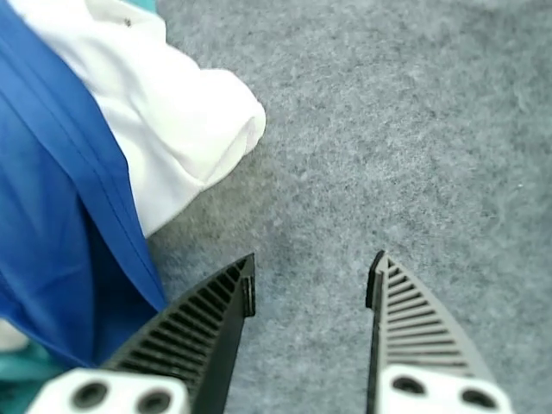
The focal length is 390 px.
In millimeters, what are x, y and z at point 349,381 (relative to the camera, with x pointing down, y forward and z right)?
(70, 156, 30)

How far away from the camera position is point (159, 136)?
160 millimetres

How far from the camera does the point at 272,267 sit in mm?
175

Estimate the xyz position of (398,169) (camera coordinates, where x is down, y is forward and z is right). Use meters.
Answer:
(-0.017, 0.173, 0.054)

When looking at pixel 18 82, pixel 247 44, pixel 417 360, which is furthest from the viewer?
pixel 247 44

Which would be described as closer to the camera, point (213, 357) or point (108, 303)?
point (213, 357)

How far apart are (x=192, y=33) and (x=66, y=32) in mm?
72

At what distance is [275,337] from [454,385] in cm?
10.1

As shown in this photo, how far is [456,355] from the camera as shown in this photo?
84mm

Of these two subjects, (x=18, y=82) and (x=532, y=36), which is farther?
(x=532, y=36)

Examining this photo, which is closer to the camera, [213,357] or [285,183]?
[213,357]

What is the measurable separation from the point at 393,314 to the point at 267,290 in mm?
84

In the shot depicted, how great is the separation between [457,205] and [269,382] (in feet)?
0.353

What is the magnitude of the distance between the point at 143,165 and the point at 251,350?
0.093 meters

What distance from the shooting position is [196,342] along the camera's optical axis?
0.091m

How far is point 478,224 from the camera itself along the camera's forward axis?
160mm

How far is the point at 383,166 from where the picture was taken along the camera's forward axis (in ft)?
0.574

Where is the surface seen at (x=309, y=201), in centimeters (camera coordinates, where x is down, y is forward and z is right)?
(-0.3, 17.9, 1.5)

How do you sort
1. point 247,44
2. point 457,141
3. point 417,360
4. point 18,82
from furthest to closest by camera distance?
1. point 247,44
2. point 457,141
3. point 18,82
4. point 417,360

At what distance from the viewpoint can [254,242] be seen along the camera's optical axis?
7.08 inches

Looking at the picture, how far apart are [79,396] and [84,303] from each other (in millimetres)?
96

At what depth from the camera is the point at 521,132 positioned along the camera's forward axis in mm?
165

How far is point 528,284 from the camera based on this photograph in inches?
5.94
